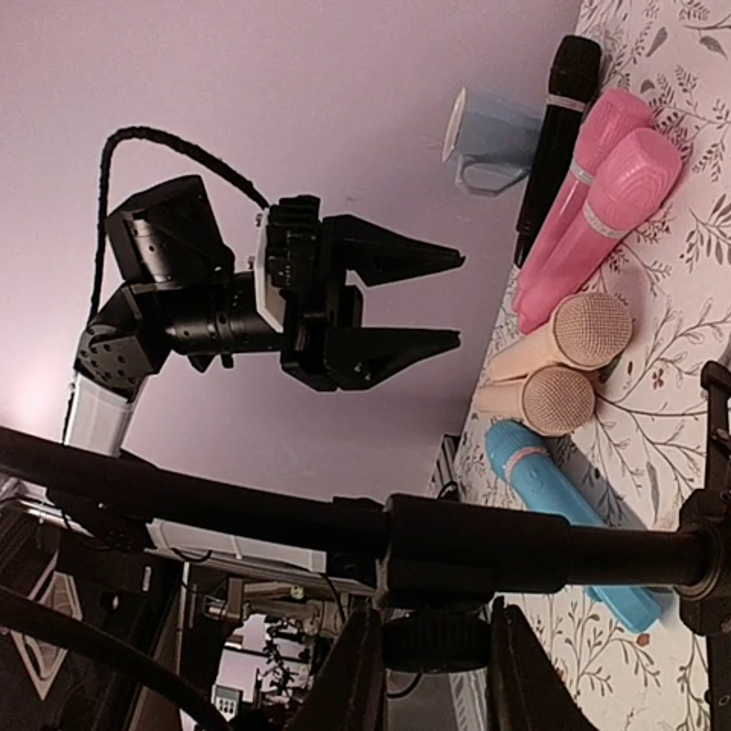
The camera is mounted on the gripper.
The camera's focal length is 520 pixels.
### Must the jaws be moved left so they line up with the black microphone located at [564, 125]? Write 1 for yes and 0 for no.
0

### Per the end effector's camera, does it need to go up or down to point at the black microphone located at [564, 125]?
up

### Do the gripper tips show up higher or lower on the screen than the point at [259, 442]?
lower

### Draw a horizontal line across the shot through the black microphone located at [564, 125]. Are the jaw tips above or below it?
below

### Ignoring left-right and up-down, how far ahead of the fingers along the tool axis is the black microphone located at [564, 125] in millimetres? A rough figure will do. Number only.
420

